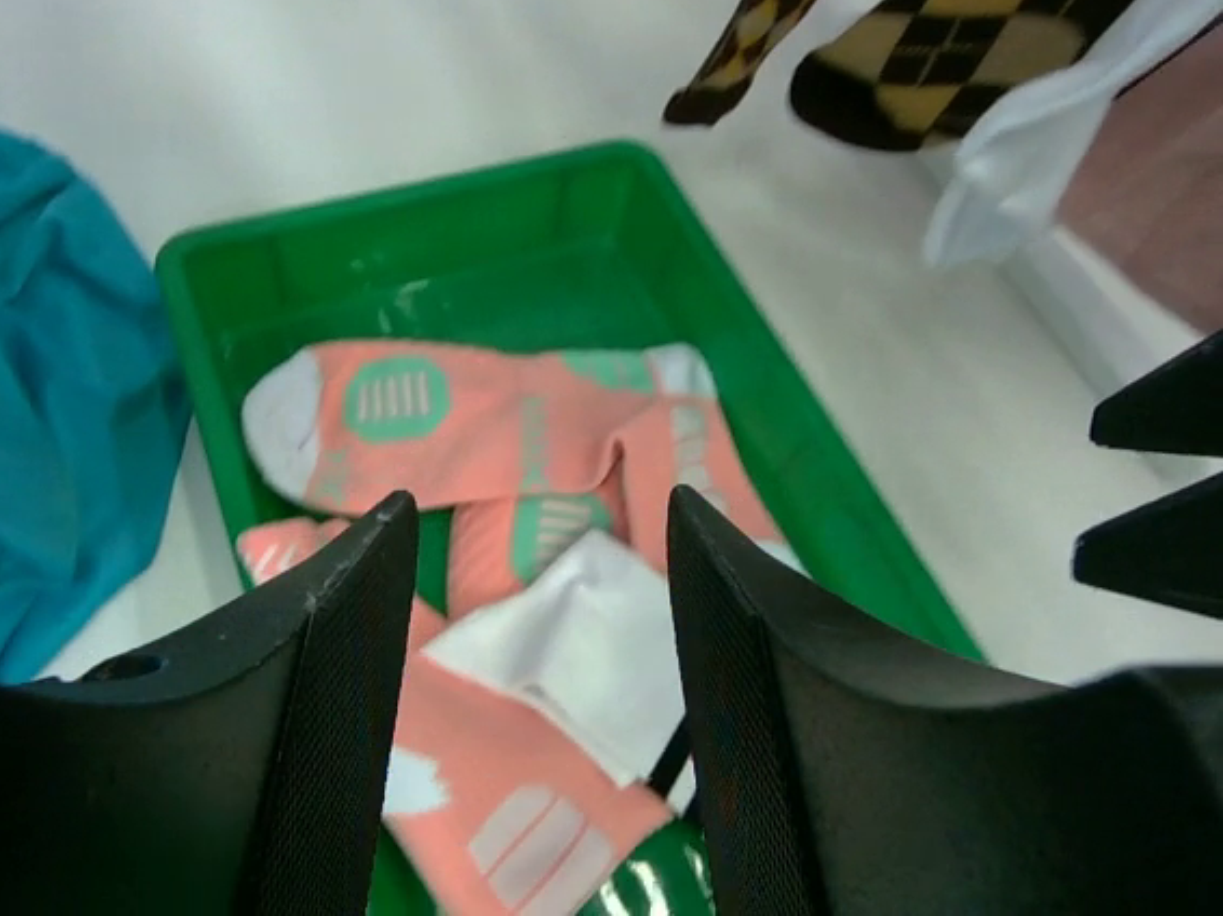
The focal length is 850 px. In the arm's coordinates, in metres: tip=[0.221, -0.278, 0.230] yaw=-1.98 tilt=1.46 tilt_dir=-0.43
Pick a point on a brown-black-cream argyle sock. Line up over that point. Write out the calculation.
Brown-black-cream argyle sock: pixel (1010, 9)
Spot straight below the gripper: (463, 727)
Error right in the image ≈ 0.192 m
Error up in the image ≈ 0.243 m
Image right, in the arm's axes = (cos(yaw), sin(yaw)) = (cos(-1.98), sin(-1.98)) = (-0.398, -0.917)
Image up, in the arm's axes = (-sin(yaw), cos(yaw)) = (0.917, -0.398)
Move = error right × image right + error up × image up = 0.192 × (-0.398, -0.917) + 0.243 × (0.917, -0.398) = (0.146, -0.273) m
New position = tip + move = (0.221, -0.278) + (0.146, -0.273) = (0.367, -0.551) m
Length of the move = √(0.146² + (-0.273)²) = 0.310 m
Already lined up (within 0.02 m)? 0.310 ≥ 0.02, so no
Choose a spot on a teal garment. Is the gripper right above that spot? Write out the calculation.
Teal garment: pixel (16, 413)
Spot straight below the gripper: (463, 727)
Error right in the image ≈ -0.134 m
Error up in the image ≈ 0.058 m
Image right, in the arm's axes = (cos(yaw), sin(yaw)) = (cos(-1.98), sin(-1.98)) = (-0.398, -0.917)
Image up, in the arm's axes = (-sin(yaw), cos(yaw)) = (0.917, -0.398)
Move = error right × image right + error up × image up = -0.134 × (-0.398, -0.917) + 0.058 × (0.917, -0.398) = (0.107, 0.100) m
New position = tip + move = (0.221, -0.278) + (0.107, 0.100) = (0.328, -0.178) m
Length of the move = √(0.107² + 0.100²) = 0.146 m
Lined up (within 0.02 m)? 0.146 ≥ 0.02, so no
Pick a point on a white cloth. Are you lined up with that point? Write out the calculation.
White cloth: pixel (1018, 158)
Spot straight below the gripper: (463, 727)
Error right in the image ≈ 0.141 m
Error up in the image ≈ 0.122 m
Image right, in the arm's axes = (cos(yaw), sin(yaw)) = (cos(-1.98), sin(-1.98)) = (-0.398, -0.917)
Image up, in the arm's axes = (-sin(yaw), cos(yaw)) = (0.917, -0.398)
Move = error right × image right + error up × image up = 0.141 × (-0.398, -0.917) + 0.122 × (0.917, -0.398) = (0.056, -0.178) m
New position = tip + move = (0.221, -0.278) + (0.056, -0.178) = (0.277, -0.456) m
Length of the move = √(0.056² + (-0.178)²) = 0.187 m
Lined up (within 0.02 m)? 0.187 ≥ 0.02, so no
